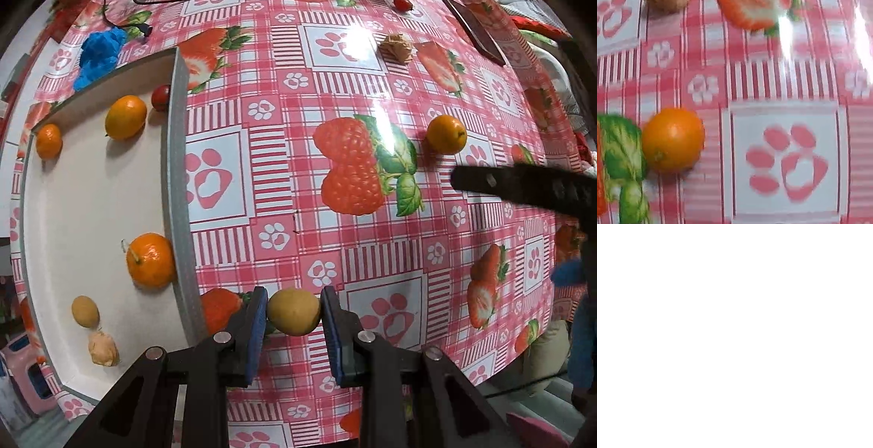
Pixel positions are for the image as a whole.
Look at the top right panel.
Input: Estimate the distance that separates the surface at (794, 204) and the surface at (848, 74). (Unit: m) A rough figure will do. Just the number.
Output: 0.11
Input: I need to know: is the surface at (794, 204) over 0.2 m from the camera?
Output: No.
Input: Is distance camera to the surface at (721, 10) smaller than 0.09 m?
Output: No.
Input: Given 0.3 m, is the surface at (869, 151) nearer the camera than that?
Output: Yes.
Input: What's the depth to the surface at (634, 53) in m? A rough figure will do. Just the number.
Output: 0.20
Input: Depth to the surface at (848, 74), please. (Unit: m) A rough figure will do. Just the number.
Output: 0.17
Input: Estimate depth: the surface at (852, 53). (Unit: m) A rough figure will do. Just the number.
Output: 0.18
